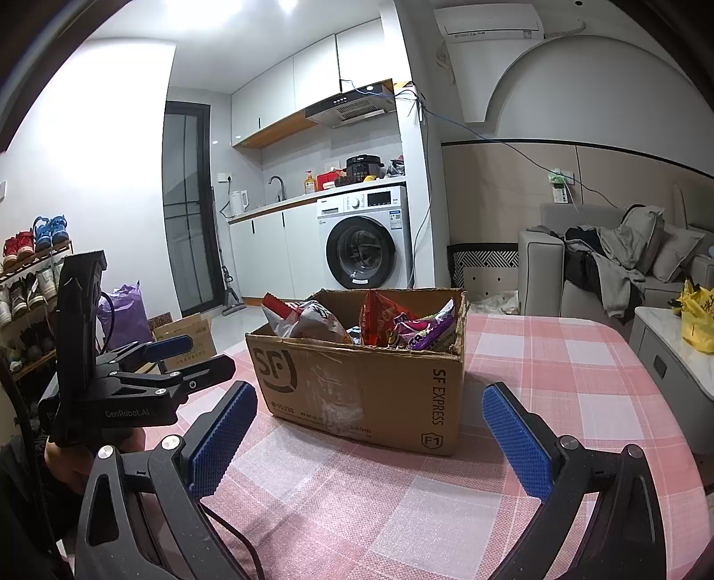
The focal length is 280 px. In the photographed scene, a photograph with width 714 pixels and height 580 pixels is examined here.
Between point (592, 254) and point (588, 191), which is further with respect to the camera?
point (588, 191)

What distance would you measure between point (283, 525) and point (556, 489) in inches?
8.93

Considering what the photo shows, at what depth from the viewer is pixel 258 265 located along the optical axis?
8.996 feet

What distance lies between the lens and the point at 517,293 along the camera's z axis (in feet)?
6.949

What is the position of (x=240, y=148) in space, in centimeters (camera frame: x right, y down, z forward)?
(-161.4, -200.5, 271.1)

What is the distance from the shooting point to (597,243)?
1.302 meters

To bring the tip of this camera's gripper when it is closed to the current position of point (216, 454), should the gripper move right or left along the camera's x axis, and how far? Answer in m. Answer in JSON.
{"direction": "left", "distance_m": 0.053}

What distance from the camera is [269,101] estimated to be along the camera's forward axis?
7.399ft

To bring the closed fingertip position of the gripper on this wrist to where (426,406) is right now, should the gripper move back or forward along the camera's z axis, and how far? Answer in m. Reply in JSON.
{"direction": "forward", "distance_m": 0.097}

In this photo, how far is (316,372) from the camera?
10.37 inches

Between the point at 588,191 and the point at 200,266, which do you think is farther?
the point at 200,266

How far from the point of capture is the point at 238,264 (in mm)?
2891

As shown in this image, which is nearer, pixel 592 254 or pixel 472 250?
pixel 592 254

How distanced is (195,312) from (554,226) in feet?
11.742

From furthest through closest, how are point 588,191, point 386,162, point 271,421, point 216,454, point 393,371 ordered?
point 386,162
point 588,191
point 271,421
point 393,371
point 216,454

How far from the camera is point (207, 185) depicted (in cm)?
247.3

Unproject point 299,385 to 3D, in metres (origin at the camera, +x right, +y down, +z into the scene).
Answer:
(-0.076, 0.082, 0.282)

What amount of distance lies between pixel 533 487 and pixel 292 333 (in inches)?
10.05

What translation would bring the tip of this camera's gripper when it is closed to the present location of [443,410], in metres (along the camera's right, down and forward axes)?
(0.063, 0.051, 0.092)

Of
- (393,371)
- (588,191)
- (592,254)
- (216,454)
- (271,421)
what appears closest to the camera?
(216,454)

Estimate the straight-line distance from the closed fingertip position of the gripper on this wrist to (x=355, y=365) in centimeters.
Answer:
11.3

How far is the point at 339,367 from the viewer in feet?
0.815

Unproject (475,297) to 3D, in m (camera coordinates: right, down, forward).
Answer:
(0.953, -0.106, 2.340)

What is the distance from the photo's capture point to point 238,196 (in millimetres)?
2712

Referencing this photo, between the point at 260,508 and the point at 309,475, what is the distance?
0.207 feet

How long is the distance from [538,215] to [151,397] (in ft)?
8.169

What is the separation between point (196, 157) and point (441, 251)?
111.11 inches
